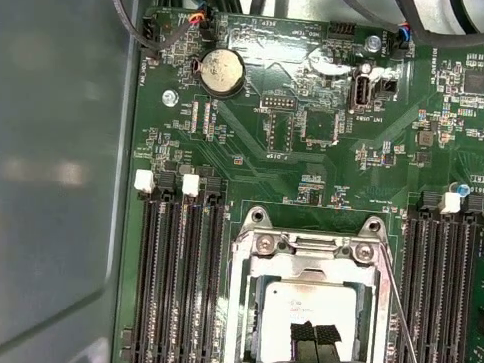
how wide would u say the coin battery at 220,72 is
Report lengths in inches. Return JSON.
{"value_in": 0.9}
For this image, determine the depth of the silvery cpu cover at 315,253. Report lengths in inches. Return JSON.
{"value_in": 7.2}
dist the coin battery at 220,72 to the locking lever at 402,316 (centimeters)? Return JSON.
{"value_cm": 14.3}
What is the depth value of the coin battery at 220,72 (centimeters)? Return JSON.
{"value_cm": 18.3}
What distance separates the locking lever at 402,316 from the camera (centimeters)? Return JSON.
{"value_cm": 18.7}
